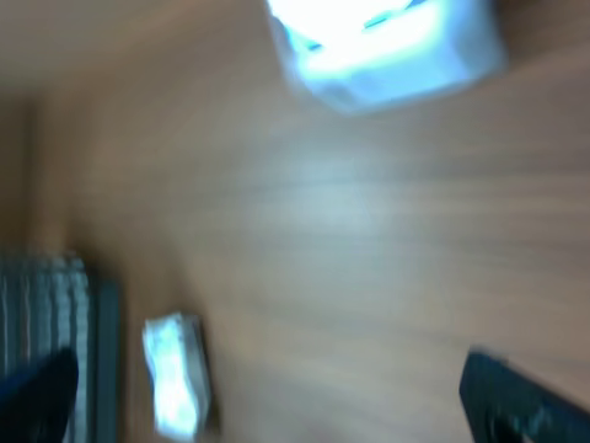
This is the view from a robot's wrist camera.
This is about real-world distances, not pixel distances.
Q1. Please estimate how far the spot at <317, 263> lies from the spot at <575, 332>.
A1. About 168 millimetres

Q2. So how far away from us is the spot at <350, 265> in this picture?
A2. About 302 millimetres

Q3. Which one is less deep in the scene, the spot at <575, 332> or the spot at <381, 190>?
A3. The spot at <575, 332>

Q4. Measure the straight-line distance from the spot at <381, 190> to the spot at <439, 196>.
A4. About 40 millimetres

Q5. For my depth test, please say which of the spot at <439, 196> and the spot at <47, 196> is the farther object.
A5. The spot at <47, 196>

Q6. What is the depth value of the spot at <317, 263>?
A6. About 321 millimetres

